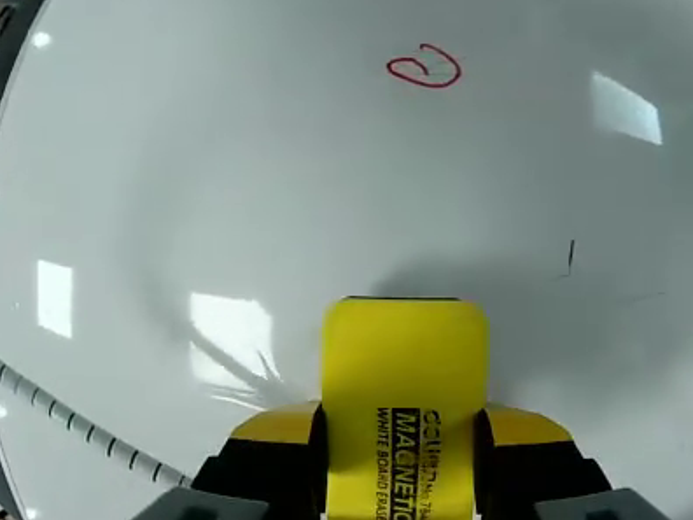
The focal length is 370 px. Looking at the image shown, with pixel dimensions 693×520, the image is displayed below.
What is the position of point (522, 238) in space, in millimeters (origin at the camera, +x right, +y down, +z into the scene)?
(74, -9, 144)

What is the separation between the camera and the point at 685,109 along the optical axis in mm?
129

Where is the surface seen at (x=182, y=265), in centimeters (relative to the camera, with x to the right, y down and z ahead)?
(-8.0, 0.3, 16.6)

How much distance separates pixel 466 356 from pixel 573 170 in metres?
0.11

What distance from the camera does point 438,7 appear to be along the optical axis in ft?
0.50

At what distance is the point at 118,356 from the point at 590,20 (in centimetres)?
32.2

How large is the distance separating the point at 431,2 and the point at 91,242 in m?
0.23

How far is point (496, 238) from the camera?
5.73 inches

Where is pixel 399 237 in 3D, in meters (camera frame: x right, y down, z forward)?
(0.022, -0.009, 0.152)

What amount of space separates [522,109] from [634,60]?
0.09 meters

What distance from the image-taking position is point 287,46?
163 millimetres

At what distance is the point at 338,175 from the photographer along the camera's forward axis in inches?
6.16

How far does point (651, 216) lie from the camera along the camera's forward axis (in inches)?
5.24

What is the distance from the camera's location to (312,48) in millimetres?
161

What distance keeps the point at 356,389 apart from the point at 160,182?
144mm

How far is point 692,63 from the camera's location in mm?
126

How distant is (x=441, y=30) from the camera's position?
0.15 m

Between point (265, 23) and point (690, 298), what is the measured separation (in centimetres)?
27.0

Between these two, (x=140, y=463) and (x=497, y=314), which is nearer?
(x=497, y=314)

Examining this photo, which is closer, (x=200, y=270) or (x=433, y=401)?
(x=433, y=401)

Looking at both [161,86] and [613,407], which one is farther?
[161,86]
